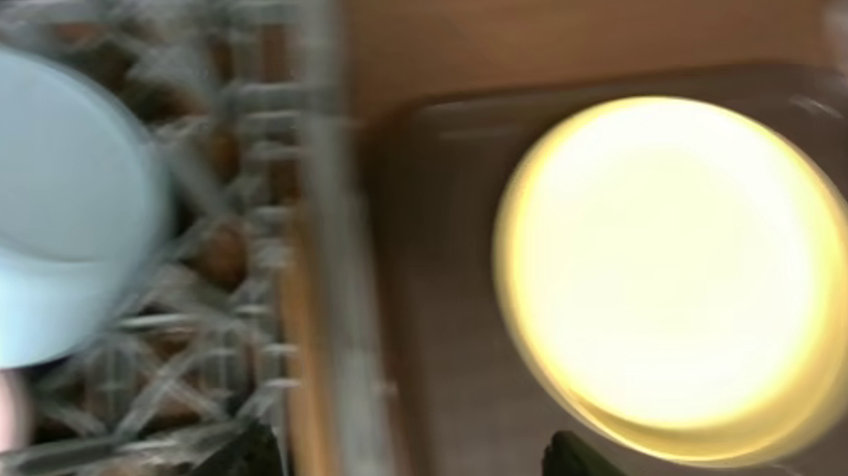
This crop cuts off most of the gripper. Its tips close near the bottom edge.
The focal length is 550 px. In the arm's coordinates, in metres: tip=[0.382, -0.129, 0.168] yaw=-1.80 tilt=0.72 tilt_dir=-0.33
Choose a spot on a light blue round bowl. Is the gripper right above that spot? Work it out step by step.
Light blue round bowl: pixel (12, 194)
Spot straight below the gripper: (377, 424)
Offset right in the image ≈ -0.118 m
Offset up in the image ≈ 0.071 m
Image right, in the arm's axes = (cos(yaw), sin(yaw)) = (cos(-1.80), sin(-1.80)) = (-0.227, -0.974)
Image up, in the arm's axes = (-sin(yaw), cos(yaw)) = (0.974, -0.227)
Move = offset right * image right + offset up * image up = -0.118 * (-0.227, -0.974) + 0.071 * (0.974, -0.227) = (0.096, 0.099) m
Target = tip + move = (0.382, -0.129) + (0.096, 0.099) = (0.478, -0.030) m
Length of the move = sqrt(0.096^2 + 0.099^2) = 0.138 m
Lined up (within 0.02 m)? 0.138 >= 0.02, so no
